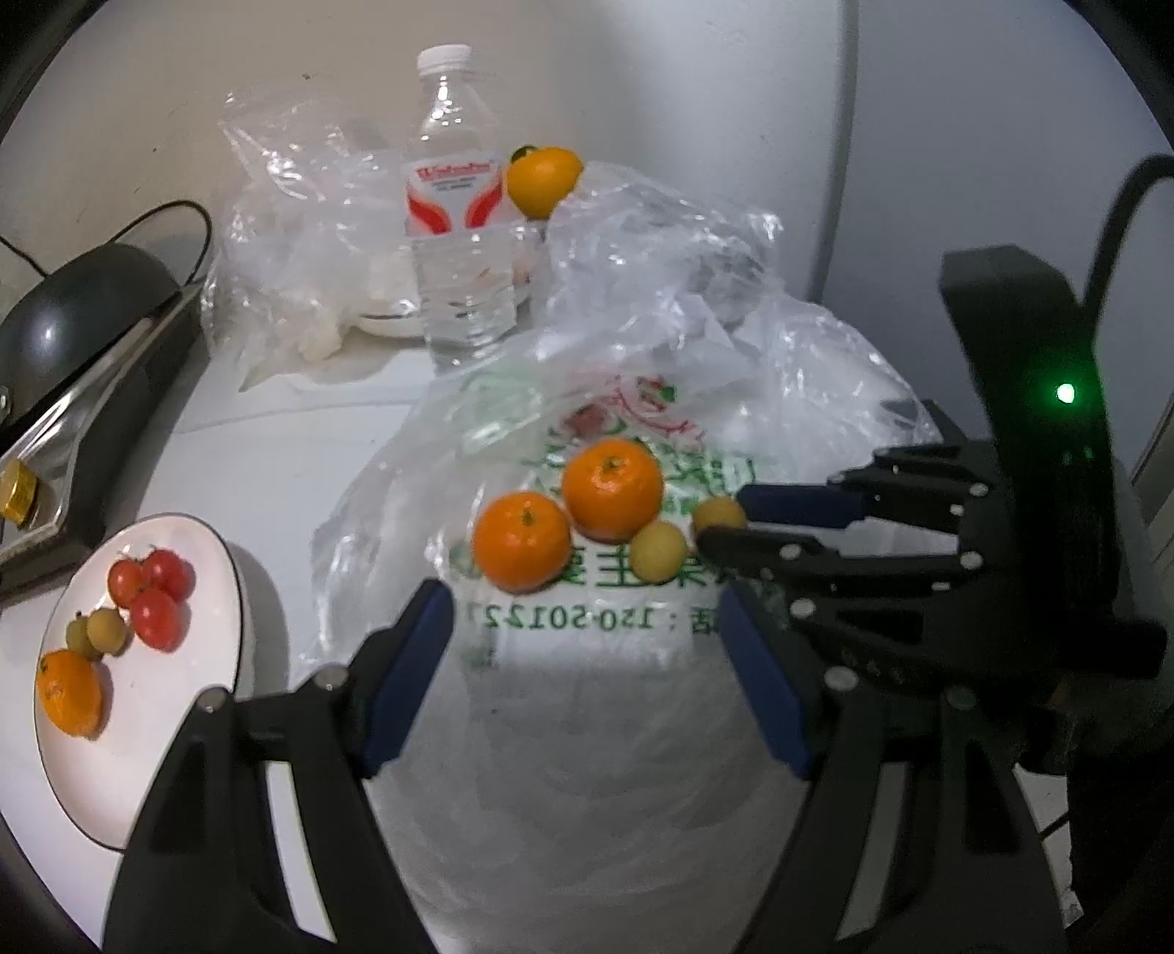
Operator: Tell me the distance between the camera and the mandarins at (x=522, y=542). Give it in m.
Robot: around 0.17m
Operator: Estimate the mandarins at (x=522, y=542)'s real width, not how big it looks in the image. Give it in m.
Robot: around 0.04m
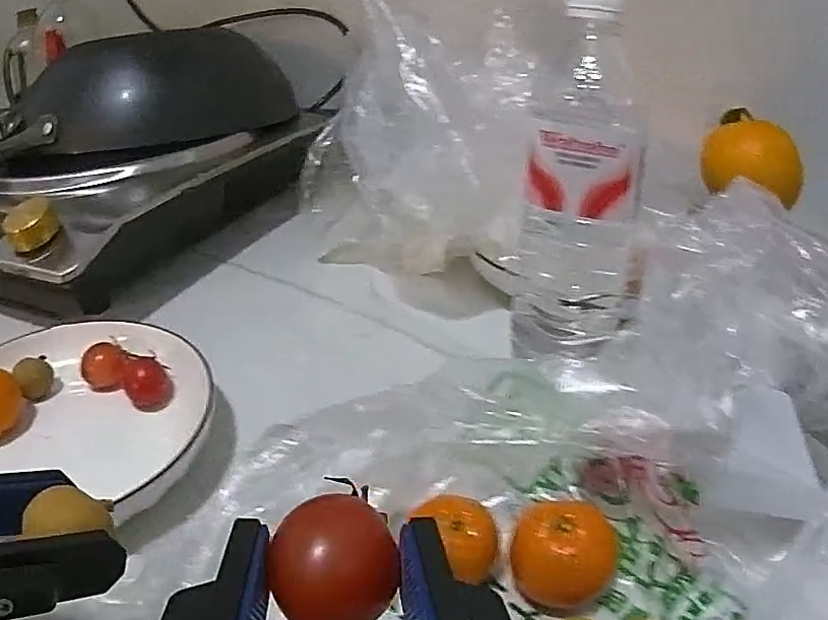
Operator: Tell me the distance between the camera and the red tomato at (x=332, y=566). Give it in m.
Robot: around 0.11m
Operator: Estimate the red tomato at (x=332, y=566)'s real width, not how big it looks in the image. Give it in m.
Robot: around 0.03m
